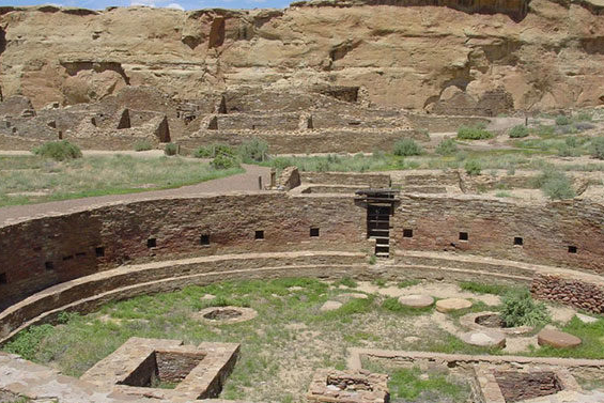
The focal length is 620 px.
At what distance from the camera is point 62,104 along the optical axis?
42.2 meters

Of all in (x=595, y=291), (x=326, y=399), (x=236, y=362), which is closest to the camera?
(x=326, y=399)

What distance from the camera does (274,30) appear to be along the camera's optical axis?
4268 cm

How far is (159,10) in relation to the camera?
43.3 meters

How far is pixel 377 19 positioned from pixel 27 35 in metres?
24.3

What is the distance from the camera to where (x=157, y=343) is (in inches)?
422

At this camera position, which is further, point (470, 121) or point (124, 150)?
point (470, 121)

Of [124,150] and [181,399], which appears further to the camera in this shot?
[124,150]

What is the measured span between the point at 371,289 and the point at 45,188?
10.8 meters

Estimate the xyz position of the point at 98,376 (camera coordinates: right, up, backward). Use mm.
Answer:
(-3087, -2665, -9445)

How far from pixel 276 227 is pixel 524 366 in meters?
7.72

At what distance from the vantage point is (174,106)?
1357 inches

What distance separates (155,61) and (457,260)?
3243 centimetres

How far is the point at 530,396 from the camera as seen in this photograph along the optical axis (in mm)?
9705

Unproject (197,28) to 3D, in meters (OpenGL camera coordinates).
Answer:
(-7.17, 11.85, -42.74)

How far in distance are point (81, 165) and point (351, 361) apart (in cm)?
1671

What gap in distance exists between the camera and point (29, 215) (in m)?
14.5

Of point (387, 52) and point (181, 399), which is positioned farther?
point (387, 52)

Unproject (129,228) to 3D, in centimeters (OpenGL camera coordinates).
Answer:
(-410, -64, -1482)

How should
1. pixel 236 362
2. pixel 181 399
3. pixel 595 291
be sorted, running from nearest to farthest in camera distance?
pixel 181 399 < pixel 236 362 < pixel 595 291

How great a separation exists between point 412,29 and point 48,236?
34.1m

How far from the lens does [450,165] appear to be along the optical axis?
2369cm

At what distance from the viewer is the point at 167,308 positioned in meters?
13.6
